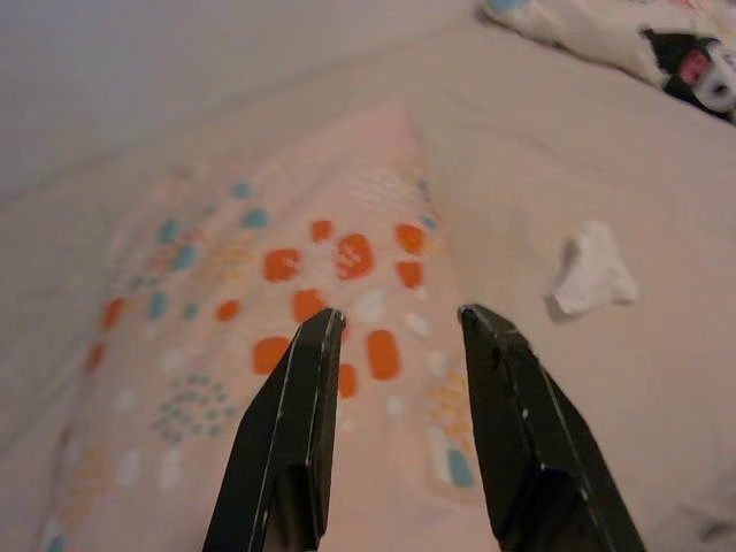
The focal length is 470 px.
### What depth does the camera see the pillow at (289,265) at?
About 382 mm from the camera.

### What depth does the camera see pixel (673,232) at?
About 527 mm from the camera.

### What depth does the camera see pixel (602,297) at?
About 473 mm from the camera.

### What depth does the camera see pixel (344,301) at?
About 357 mm from the camera.

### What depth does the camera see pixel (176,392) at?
About 335 mm from the camera.

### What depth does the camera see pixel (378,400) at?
About 315 mm from the camera.

